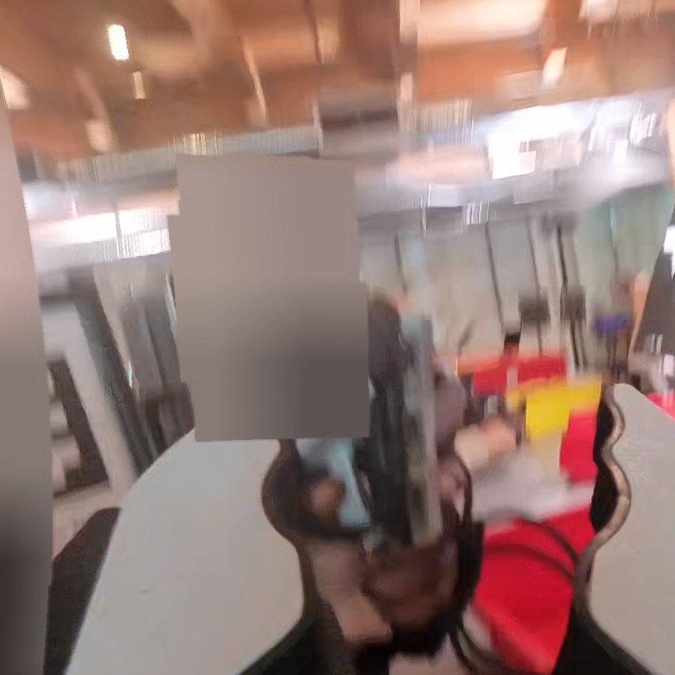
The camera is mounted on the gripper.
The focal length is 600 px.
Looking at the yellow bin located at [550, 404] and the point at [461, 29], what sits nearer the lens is the yellow bin located at [550, 404].
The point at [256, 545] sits 8.3 centimetres from the camera.
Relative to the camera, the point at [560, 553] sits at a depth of 55.3 centimetres.
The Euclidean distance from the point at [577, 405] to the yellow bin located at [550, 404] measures 7.7 centimetres.
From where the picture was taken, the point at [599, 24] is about 498.1 centimetres away.
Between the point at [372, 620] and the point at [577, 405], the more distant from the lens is the point at [577, 405].
